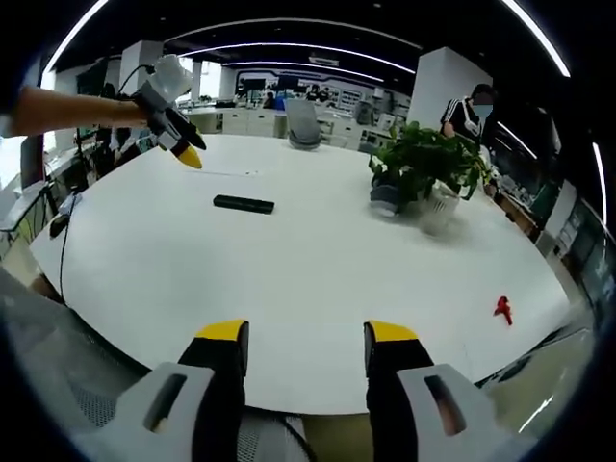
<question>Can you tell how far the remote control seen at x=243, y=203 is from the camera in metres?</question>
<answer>I'd say 0.46 m.</answer>
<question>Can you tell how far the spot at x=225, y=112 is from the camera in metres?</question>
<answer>I'd say 2.41 m.</answer>
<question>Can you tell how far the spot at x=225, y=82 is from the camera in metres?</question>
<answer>I'd say 4.36 m.</answer>
